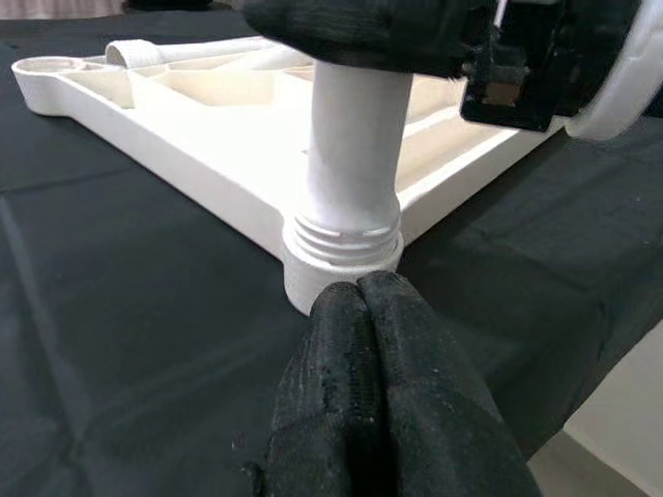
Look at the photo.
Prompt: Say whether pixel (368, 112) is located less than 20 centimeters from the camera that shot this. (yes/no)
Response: yes

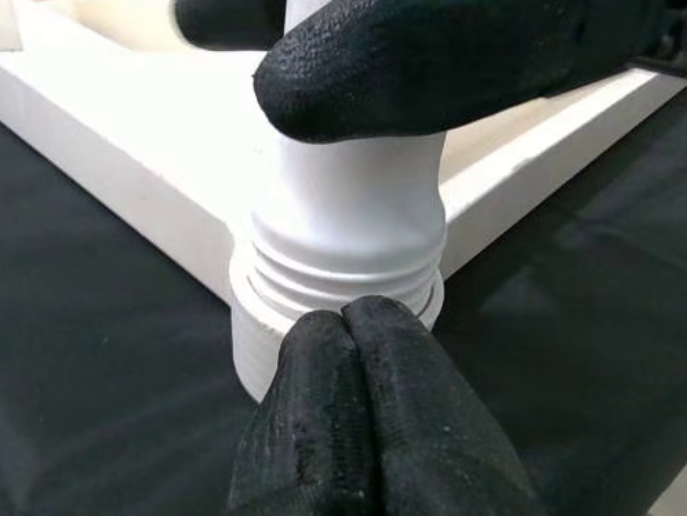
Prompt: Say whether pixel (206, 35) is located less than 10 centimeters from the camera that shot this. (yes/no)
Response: no

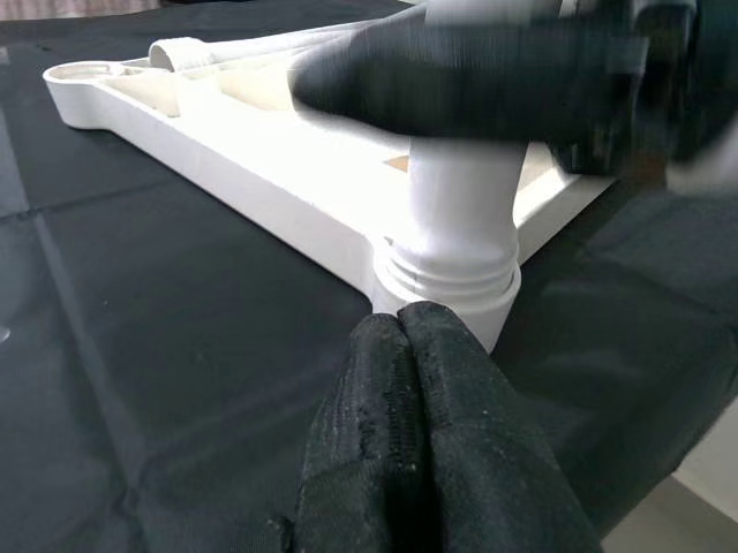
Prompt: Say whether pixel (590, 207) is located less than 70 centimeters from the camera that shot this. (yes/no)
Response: yes

